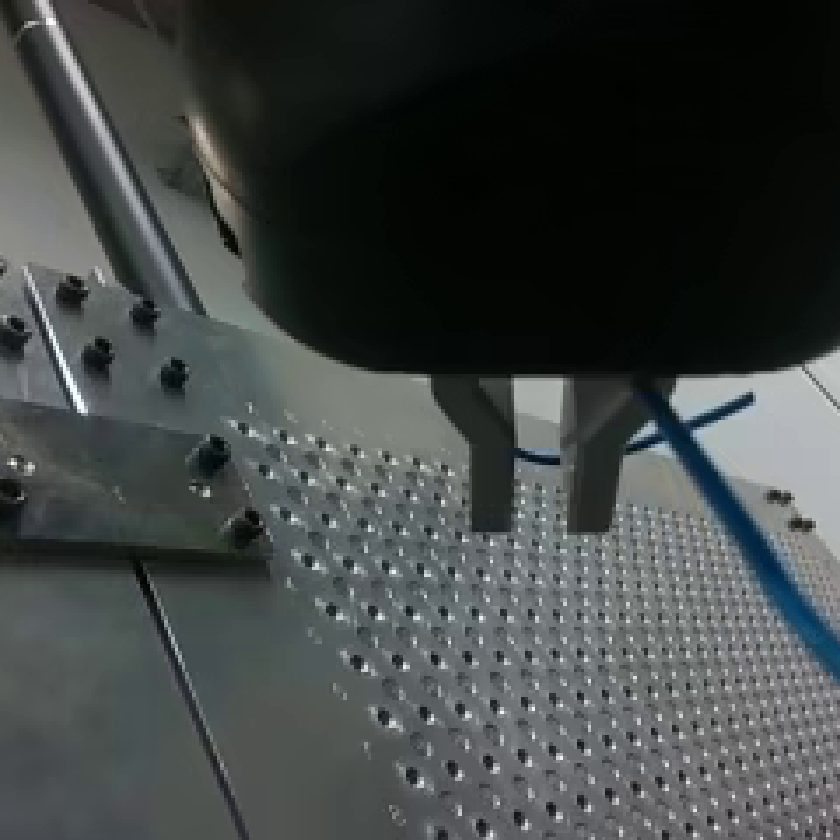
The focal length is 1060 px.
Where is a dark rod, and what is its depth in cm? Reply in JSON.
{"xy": [113, 197], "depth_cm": 50.6}
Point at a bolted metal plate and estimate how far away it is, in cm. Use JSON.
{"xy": [537, 680], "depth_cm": 40.8}
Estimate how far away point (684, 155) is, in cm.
7.6
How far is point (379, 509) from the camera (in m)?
0.41
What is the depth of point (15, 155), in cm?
177.8
